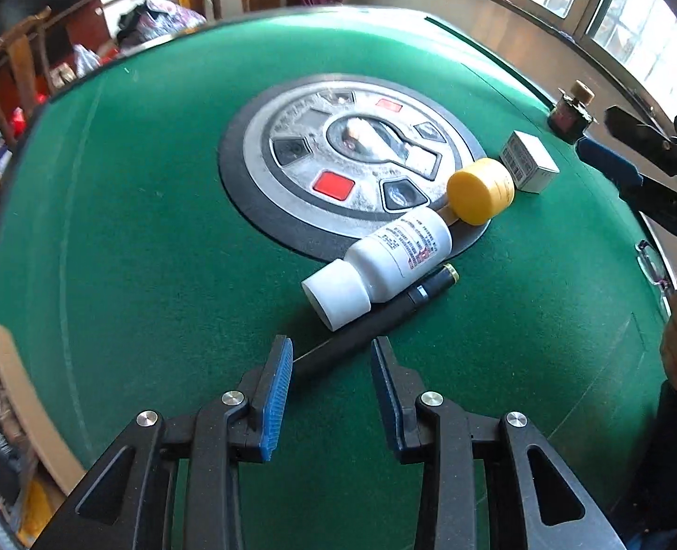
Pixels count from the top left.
Which one is deeper in the image, the small white box at column 528, row 160 or the yellow round jar at column 477, row 191?

small white box

How far would I have to move to get from the black pen at column 371, row 327 to the round metal control panel at column 353, row 158 in a straight line? Answer in millimeters. Roughly is fine. Digits only.

121

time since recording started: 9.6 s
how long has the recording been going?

it's been going for 9.6 s.

Can you estimate how far the green table at column 121, row 252 is from the yellow round jar at column 477, row 191? Answer in millimeters. Roughly is fine. Digits only.

232

At what distance from the camera does the white pill bottle at column 380, row 266 appear? Answer in millimeters. Roughly is fine. Digits only.

129

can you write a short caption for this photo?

a gripper reaches over a green table scattered with a few small items.

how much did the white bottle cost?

there's no way to tell from the photo what the bottle cost.

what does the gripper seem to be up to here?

it looks like it's about to pick up or move one of the things lying in front of its open jaws, though which one isn't certain.

